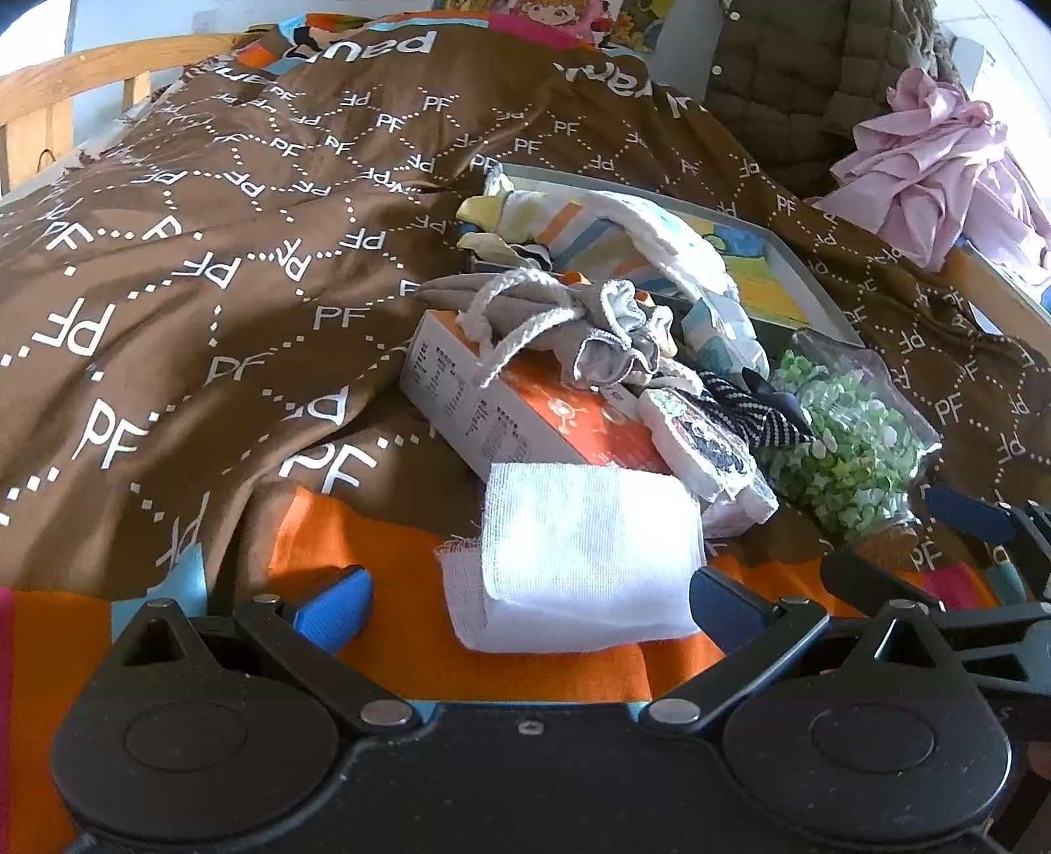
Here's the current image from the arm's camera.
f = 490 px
nearer the camera? the cartoon-print pouch at (696, 441) or the white gauze roll
the white gauze roll

nearer the camera? the grey drawstring pouch at (545, 309) or the orange-and-white box
the grey drawstring pouch

depth from camera for the brown PF-print bedspread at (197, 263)
about 7.6 inches

Does the white gauze roll fit in 1 inch of space side to side? (yes/no)
no

From the camera, how far is the dark striped sock?
about 8.9 inches

